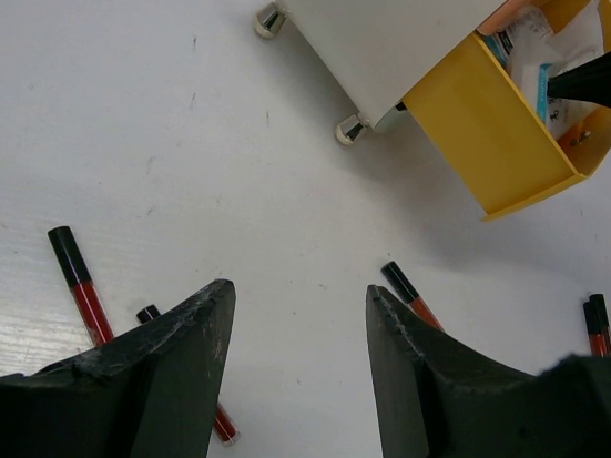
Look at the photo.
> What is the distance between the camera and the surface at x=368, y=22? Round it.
12in.
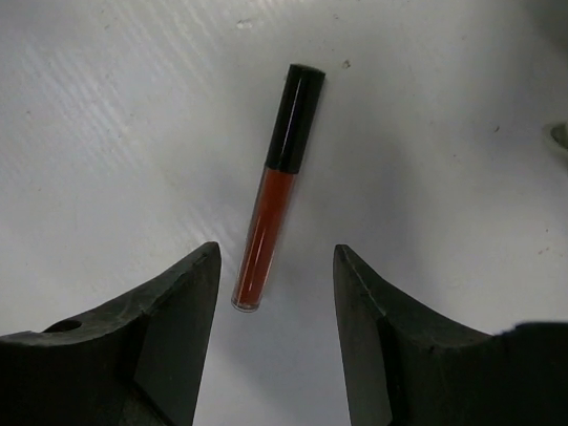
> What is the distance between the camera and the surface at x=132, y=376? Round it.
3in.
